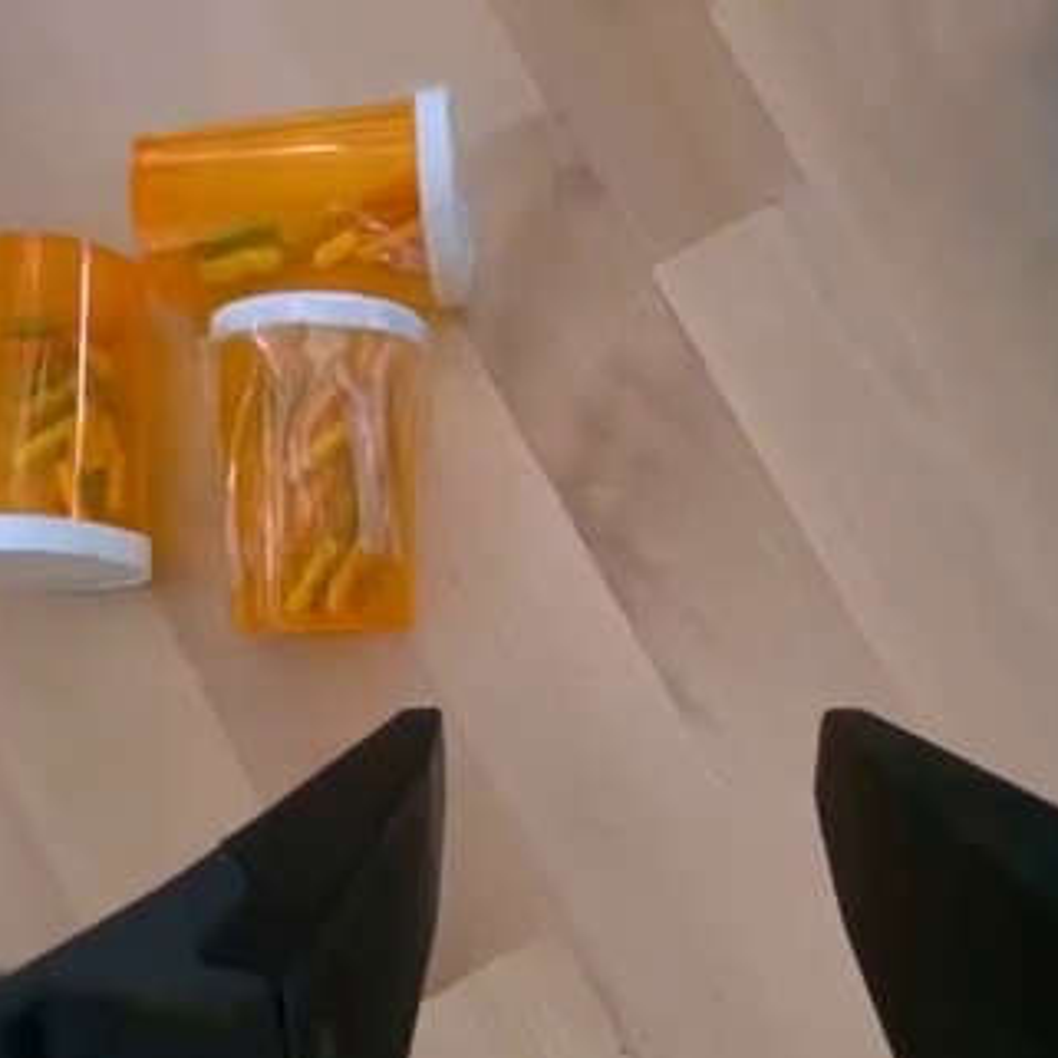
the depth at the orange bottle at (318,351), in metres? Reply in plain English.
The distance from the camera to the orange bottle at (318,351) is 0.211 m.
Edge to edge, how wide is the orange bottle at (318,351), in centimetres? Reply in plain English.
Measured across, the orange bottle at (318,351) comes to 3.8 cm.
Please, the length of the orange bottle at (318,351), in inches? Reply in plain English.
The object referred to as the orange bottle at (318,351) is roughly 2.6 in long.
